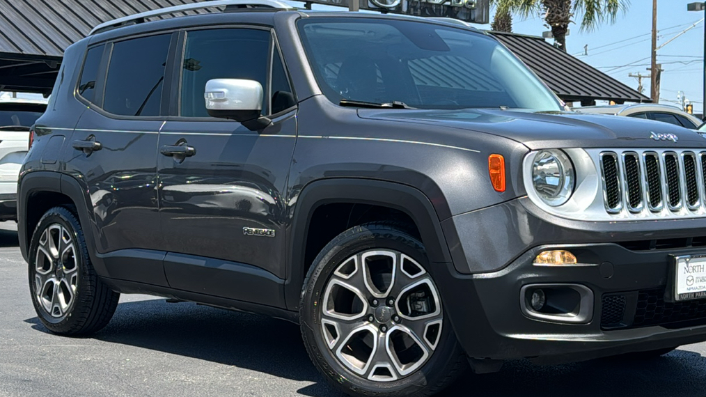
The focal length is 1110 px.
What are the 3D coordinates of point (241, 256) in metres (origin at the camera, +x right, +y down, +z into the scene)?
(-0.54, 0.29, 5.51)

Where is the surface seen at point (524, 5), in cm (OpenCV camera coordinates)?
(577, -648, 3731)

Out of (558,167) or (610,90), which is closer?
(558,167)

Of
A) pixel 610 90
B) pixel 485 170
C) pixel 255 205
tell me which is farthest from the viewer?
pixel 610 90

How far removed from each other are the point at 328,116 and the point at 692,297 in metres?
1.82

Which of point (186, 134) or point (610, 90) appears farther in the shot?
point (610, 90)

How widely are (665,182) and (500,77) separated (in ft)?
4.83

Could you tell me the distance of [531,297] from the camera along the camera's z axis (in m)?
4.47

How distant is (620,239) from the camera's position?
14.7 feet

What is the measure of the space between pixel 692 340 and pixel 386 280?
139 centimetres

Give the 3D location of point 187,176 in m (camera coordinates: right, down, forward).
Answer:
(-0.85, -0.11, 5.81)

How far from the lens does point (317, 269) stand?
5020 mm

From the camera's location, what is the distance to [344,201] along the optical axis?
4.98 m

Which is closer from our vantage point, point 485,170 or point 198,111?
point 485,170

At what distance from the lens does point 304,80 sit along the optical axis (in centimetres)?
541

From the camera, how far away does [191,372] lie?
5.74 m

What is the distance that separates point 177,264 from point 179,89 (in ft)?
3.24

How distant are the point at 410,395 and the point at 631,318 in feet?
3.27

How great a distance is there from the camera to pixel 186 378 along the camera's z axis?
5.60 m

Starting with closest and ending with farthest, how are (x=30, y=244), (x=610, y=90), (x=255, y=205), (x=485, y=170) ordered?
1. (x=485, y=170)
2. (x=255, y=205)
3. (x=30, y=244)
4. (x=610, y=90)

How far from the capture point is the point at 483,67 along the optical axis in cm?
599

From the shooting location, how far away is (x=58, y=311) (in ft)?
22.7

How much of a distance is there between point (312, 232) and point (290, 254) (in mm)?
146
